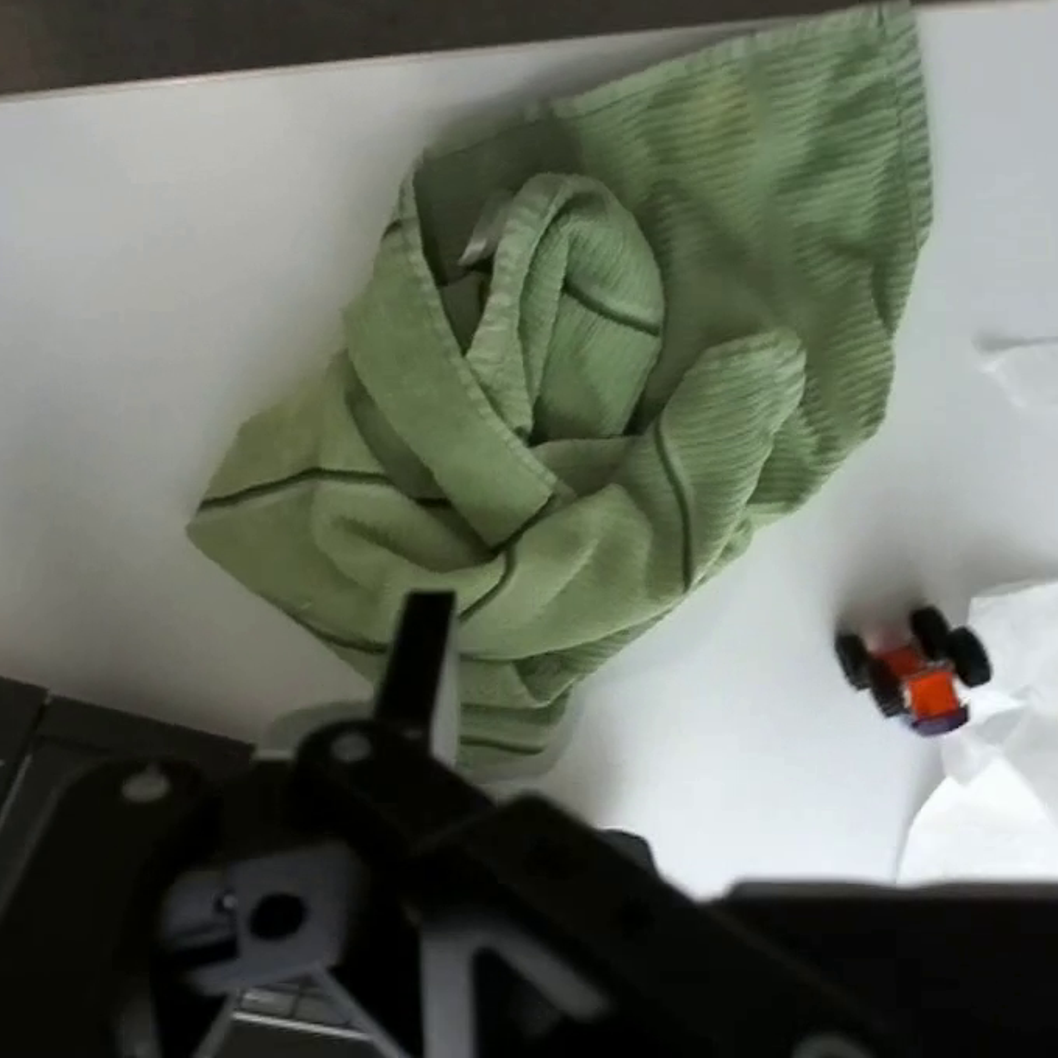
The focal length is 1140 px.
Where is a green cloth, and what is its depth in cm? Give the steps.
Position in the image: (548, 406)
Edges: (316, 638), (917, 18)
Size in pixels = sqrt((917 - 316)^2 + (638 - 18)^2) = 863 px
True size: about 34.8 cm
Distance from the camera = focal length * true size / size in pixels = 1140 * 34.8 / 863 = 46.0 cm
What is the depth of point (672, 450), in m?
0.462
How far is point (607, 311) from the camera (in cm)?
44.9
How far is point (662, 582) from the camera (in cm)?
46.9
